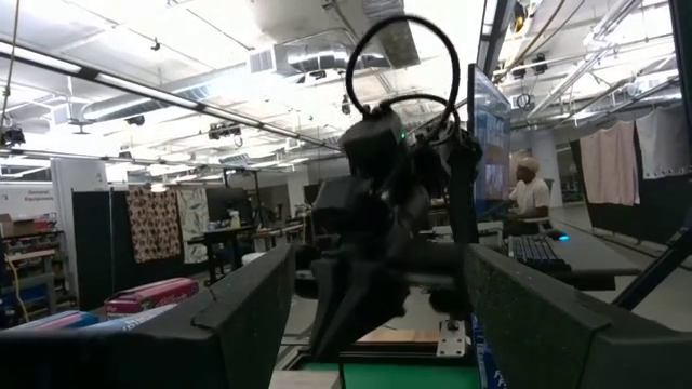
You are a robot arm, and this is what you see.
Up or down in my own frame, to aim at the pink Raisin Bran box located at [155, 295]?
Shift down, then it points at the pink Raisin Bran box.

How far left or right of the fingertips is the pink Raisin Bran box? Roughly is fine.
About 19 centimeters to the left, I think.

